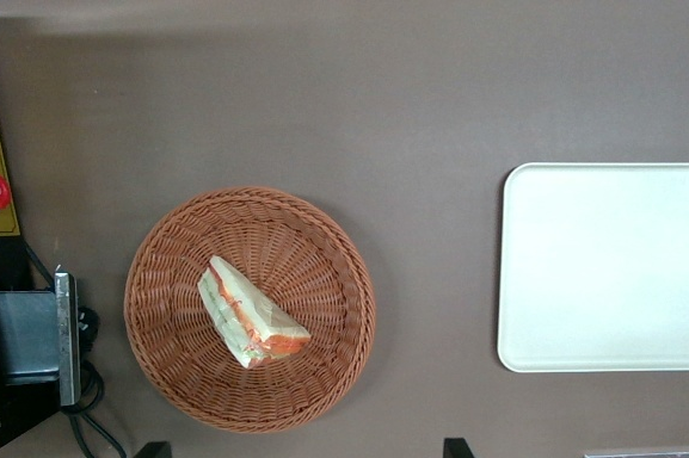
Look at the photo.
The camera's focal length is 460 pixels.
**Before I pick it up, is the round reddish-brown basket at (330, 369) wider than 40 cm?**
no

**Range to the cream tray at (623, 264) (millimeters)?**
The depth is 589 mm.

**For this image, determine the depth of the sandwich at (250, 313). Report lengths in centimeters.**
About 48.7 cm.

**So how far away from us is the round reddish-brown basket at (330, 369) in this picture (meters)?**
Around 0.583 m.

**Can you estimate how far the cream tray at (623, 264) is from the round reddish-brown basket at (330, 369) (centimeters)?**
Estimated: 39.7 cm.

